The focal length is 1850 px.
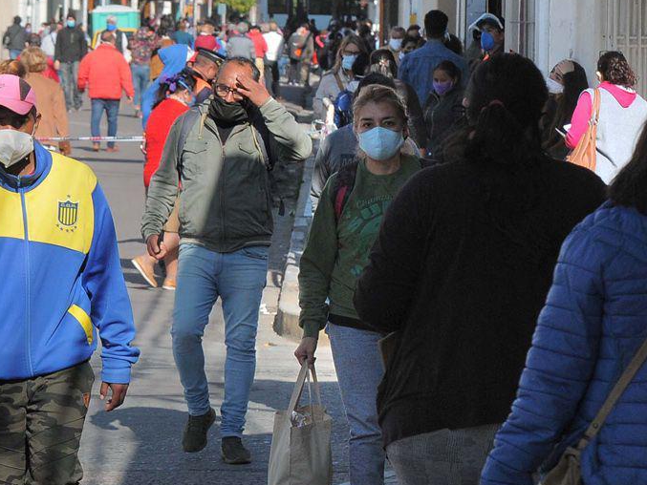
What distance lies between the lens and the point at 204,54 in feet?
33.2

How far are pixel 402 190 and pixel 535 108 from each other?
374mm

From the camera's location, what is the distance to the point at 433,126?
47.2 ft

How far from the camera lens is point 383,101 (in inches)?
252

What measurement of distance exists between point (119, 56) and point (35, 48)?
9.16 metres

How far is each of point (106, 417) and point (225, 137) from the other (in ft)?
6.42

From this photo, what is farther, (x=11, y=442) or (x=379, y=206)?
(x=379, y=206)

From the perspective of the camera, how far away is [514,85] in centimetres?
449

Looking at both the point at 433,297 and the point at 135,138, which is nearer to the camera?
the point at 433,297

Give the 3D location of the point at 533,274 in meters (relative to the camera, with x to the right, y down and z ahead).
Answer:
(0.50, 0.08, 4.45)

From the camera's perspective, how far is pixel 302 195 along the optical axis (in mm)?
21814

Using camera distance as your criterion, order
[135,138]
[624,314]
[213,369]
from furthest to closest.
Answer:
[135,138]
[213,369]
[624,314]

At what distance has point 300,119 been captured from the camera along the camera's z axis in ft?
116

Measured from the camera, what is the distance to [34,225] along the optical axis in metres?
5.51

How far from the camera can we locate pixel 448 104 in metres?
14.3

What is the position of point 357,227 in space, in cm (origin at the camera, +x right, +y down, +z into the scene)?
(12, -5, 652)

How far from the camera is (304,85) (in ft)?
149

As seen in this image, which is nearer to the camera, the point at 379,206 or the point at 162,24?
the point at 379,206

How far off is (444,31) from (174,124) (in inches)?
379

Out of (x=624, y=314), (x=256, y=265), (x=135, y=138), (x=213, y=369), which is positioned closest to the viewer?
(x=624, y=314)

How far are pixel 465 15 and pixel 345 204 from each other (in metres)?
21.5

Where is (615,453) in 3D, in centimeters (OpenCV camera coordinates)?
(56, 41, 362)

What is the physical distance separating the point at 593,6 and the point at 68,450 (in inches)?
427
